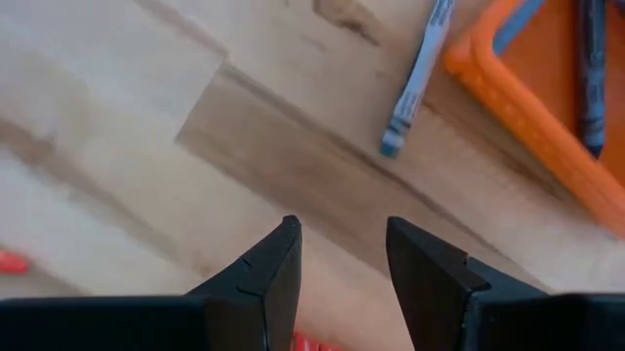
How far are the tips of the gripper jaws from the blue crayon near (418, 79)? 65 millimeters
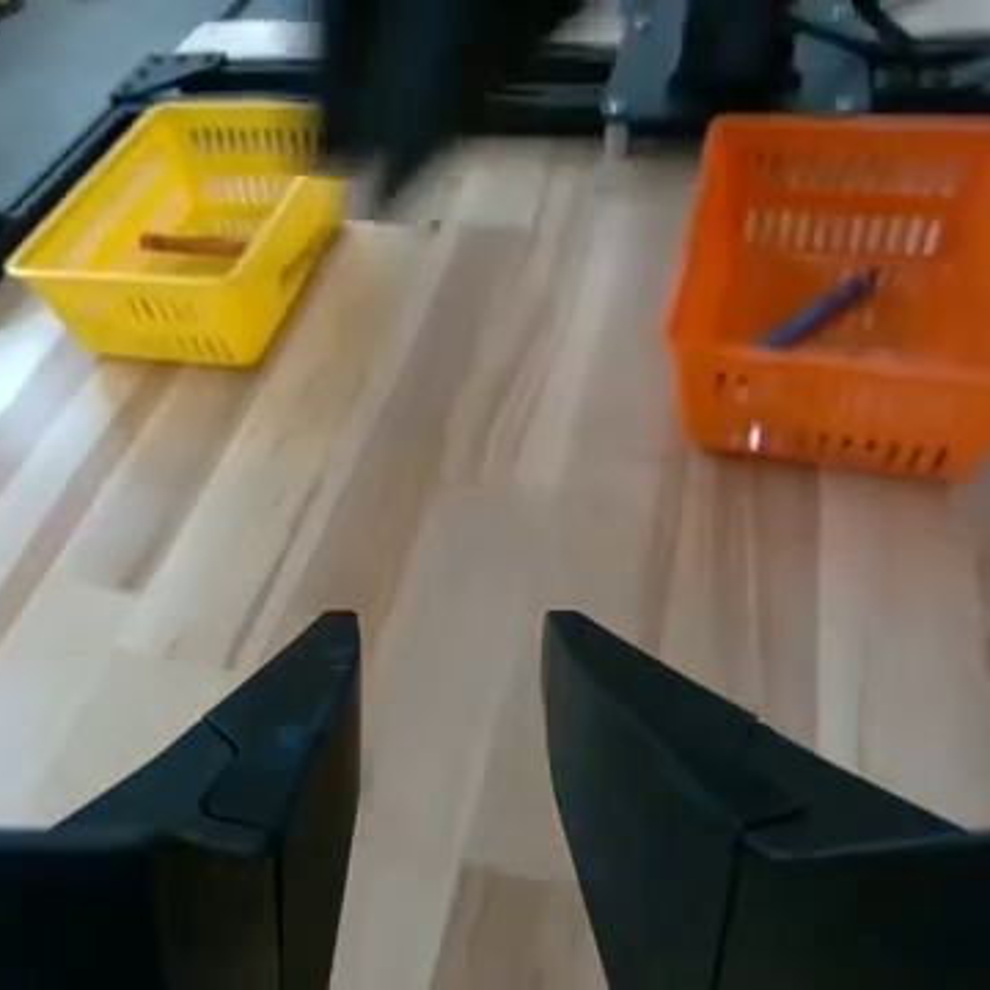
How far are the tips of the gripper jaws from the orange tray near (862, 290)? 329 millimeters
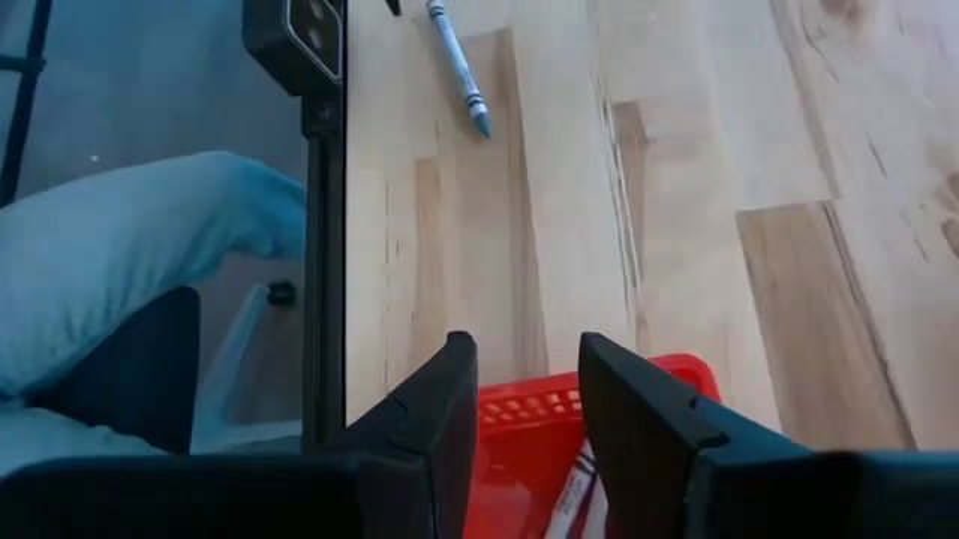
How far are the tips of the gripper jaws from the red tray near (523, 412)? 82 millimeters
